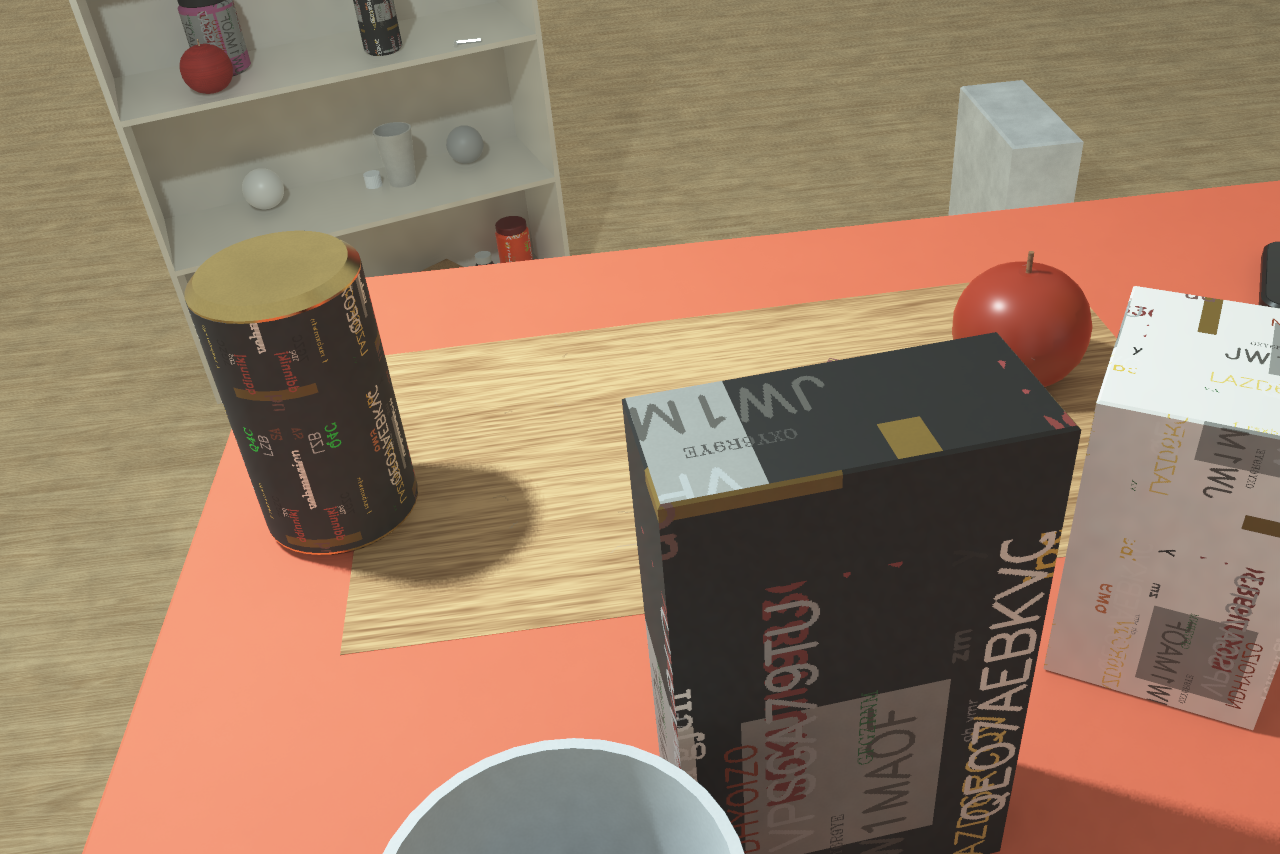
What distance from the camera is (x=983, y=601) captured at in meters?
0.279

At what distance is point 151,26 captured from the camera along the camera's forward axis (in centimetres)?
185.0

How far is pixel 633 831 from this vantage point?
0.293 metres

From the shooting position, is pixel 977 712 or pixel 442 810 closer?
pixel 442 810

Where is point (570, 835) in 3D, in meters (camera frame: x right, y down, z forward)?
(-0.018, 0.107, 0.298)

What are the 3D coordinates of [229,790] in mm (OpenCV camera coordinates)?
(-140, 124, 389)

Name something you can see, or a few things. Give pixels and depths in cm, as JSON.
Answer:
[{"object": "box", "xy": [851, 590], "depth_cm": 26.8}]

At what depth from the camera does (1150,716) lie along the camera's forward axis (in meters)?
0.385

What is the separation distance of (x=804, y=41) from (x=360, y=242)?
5.466ft

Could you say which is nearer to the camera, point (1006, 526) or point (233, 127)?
point (1006, 526)

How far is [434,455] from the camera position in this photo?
0.531 metres

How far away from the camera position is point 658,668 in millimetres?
306

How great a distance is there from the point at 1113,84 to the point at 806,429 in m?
2.962

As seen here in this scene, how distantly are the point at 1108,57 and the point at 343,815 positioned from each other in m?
3.138

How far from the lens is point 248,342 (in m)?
0.413

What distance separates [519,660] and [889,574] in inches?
7.76

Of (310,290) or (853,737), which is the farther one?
(310,290)

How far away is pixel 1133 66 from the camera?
2936mm
